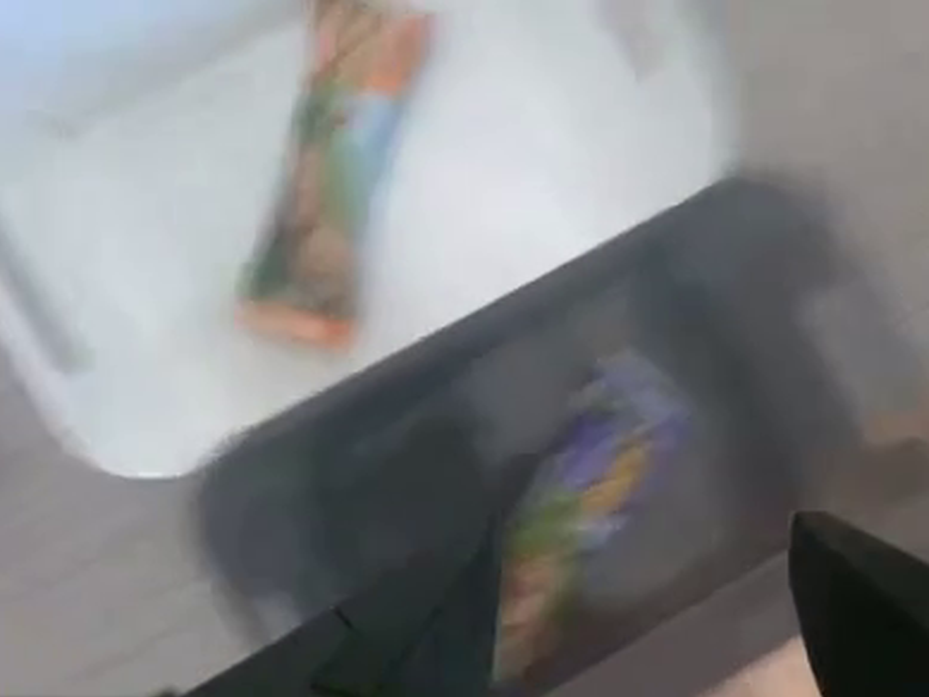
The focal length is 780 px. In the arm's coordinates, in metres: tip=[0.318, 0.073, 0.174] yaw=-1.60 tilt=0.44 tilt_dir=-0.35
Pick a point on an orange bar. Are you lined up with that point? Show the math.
Orange bar: at (342, 161)
Spot straight below the gripper: (513, 506)
Error right in the image ~ -0.059 m
Error up in the image ~ 0.113 m
Image right, in the arm's axes = (cos(yaw), sin(yaw)) = (cos(-1.60), sin(-1.60)) = (-0.029, -1.000)
Image up, in the arm's axes = (-sin(yaw), cos(yaw)) = (1.000, -0.029)
Move = error right * image right + error up * image up = -0.059 * (-0.029, -1.000) + 0.113 * (1.000, -0.029) = (0.115, 0.056) m
Target = tip + move = (0.318, 0.073) + (0.115, 0.056) = (0.433, 0.129) m
Length of the move = sqrt(0.115**2 + 0.056**2) = 0.128 m
Lined up (within 0.02 m)? 0.128 >= 0.02, so no
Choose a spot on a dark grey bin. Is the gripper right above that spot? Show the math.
Dark grey bin: at (753, 306)
Spot straight below the gripper: (513, 506)
Error right in the image ~ 0.085 m
Error up in the image ~ 0.073 m
Image right, in the arm's axes = (cos(yaw), sin(yaw)) = (cos(-1.60), sin(-1.60)) = (-0.029, -1.000)
Image up, in the arm's axes = (-sin(yaw), cos(yaw)) = (1.000, -0.029)
Move = error right * image right + error up * image up = 0.085 * (-0.029, -1.000) + 0.073 * (1.000, -0.029) = (0.071, -0.087) m
Target = tip + move = (0.318, 0.073) + (0.071, -0.087) = (0.389, -0.014) m
Length of the move = sqrt(0.071**2 + (-0.087)**2) = 0.112 m
Lined up (within 0.02 m)? 0.112 >= 0.02, so no
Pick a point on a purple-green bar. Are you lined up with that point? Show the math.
Purple-green bar: at (595, 483)
Spot straight below the gripper: (513, 506)
Error right in the image ~ 0.027 m
Error up in the image ~ 0.009 m
Image right, in the arm's axes = (cos(yaw), sin(yaw)) = (cos(-1.60), sin(-1.60)) = (-0.029, -1.000)
Image up, in the arm's axes = (-sin(yaw), cos(yaw)) = (1.000, -0.029)
Move = error right * image right + error up * image up = 0.027 * (-0.029, -1.000) + 0.009 * (1.000, -0.029) = (0.008, -0.027) m
Target = tip + move = (0.318, 0.073) + (0.008, -0.027) = (0.326, 0.046) m
Length of the move = sqrt(0.008**2 + (-0.027)**2) = 0.028 m
Lined up (within 0.02 m)? 0.028 >= 0.02, so no
